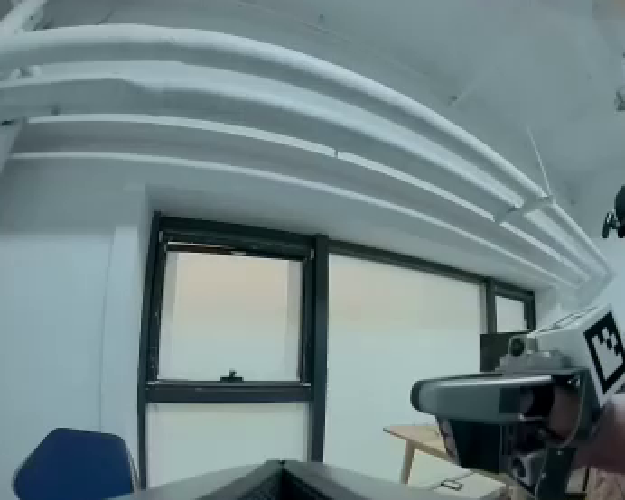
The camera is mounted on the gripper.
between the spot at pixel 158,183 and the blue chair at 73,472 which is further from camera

The spot at pixel 158,183

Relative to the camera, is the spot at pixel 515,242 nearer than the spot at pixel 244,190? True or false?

False

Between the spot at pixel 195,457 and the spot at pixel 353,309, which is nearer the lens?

The spot at pixel 195,457

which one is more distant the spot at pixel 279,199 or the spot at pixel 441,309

The spot at pixel 441,309

